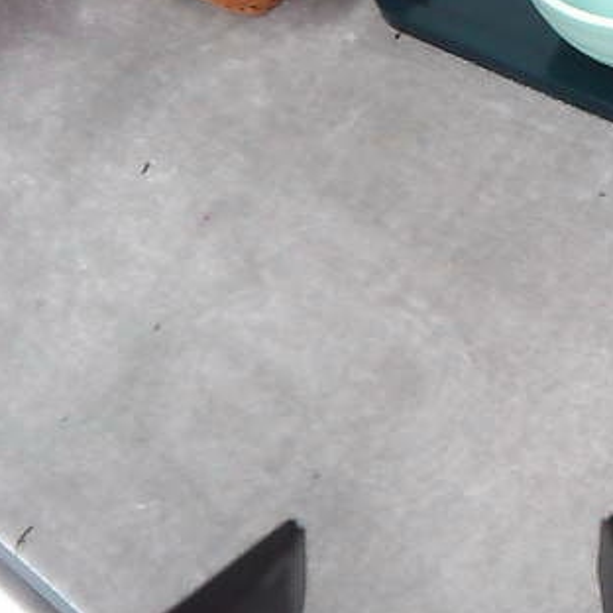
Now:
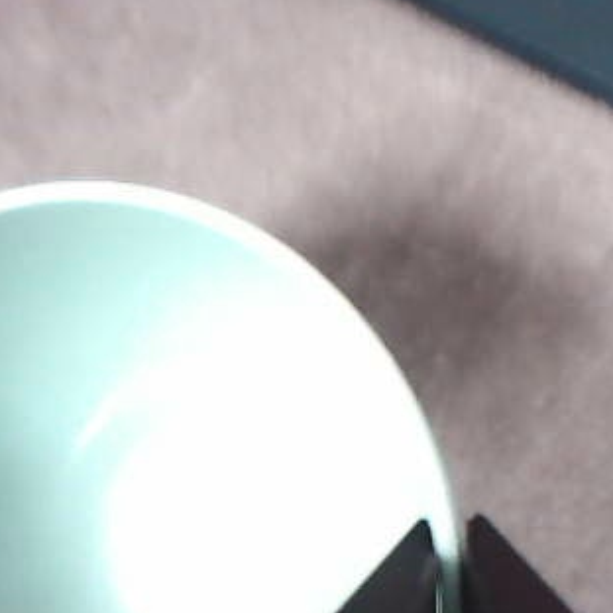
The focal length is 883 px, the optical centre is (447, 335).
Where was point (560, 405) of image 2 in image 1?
[566, 280]
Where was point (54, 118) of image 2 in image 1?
[268, 137]
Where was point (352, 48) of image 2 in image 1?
[448, 92]
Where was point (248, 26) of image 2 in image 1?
[387, 82]
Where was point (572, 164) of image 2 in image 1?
[576, 149]
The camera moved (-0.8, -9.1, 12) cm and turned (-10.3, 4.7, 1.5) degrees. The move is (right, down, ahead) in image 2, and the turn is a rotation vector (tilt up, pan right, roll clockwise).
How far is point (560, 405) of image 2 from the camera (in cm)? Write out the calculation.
Same point in image 1: (566, 280)
Lens distortion: small
With the camera's turn undone = (566, 280) rotated by (10.3, -4.7, -1.5) degrees = (491, 116)
Disparity in y = 116 - 405 = -289 px
Pixels from centre = 116 - 335 = -219 px
Depth = (focal length * move down - pixels from centre * move ahead) / disparity = (883 * (-9.1) - (-219) * 12) / (-289) = (-8035.3 - (-2628)) / (-289) = -5407.3 / (-289) = 18.7 cm
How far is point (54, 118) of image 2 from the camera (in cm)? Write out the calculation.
Same point in image 1: (268, 137)
Lens distortion: small
With the camera's turn undone = (268, 137) rotated by (10.3, -4.7, -1.5) degrees = (170, -39)
Disparity in y = -39 - 118 = -157 px
Pixels from centre = -39 - 335 = -374 px
Depth = (focal length * move down - pixels from centre * move ahead) / disparity = (883 * (-9.1) - (-374) * 12) / (-157) = (-8035.3 - (-4488)) / (-157) = -3547.3 / (-157) = 22.6 cm
